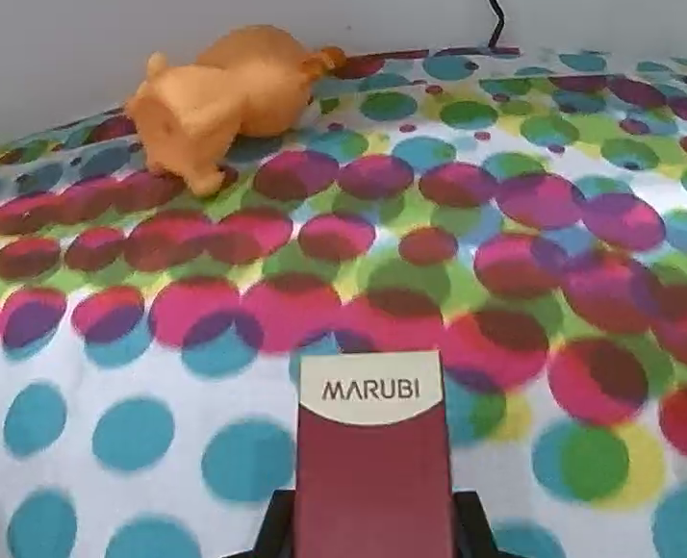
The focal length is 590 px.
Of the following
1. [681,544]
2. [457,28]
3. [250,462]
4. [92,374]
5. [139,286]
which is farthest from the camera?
[457,28]

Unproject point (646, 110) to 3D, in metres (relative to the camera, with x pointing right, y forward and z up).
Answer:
(0.134, 0.235, 0.080)

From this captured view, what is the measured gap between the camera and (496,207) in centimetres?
19.5

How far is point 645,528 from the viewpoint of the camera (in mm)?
114

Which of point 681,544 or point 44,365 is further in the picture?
point 44,365

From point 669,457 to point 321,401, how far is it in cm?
8.8

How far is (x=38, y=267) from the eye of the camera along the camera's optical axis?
0.200 metres

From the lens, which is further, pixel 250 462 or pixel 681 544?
pixel 250 462

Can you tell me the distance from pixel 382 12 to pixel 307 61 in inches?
2.93

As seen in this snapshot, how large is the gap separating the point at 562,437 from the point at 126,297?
13.8 cm

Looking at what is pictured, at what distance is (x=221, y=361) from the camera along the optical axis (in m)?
0.162

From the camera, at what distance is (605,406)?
0.452 ft

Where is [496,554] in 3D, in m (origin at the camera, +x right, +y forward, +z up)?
(0.025, 0.086, -0.044)

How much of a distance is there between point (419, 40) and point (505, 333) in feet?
0.589

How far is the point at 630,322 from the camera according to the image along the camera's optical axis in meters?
0.155

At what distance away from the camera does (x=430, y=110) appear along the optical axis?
24.2 cm

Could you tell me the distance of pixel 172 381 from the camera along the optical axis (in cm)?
15.9

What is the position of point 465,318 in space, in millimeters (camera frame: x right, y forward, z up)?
(34, 163, -11)

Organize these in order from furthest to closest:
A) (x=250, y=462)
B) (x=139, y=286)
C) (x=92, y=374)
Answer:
(x=139, y=286) > (x=92, y=374) > (x=250, y=462)

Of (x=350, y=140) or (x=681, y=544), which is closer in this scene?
(x=681, y=544)

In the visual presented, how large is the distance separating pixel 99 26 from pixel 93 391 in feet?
0.623

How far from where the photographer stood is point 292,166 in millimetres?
223

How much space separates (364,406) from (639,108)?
0.208 metres
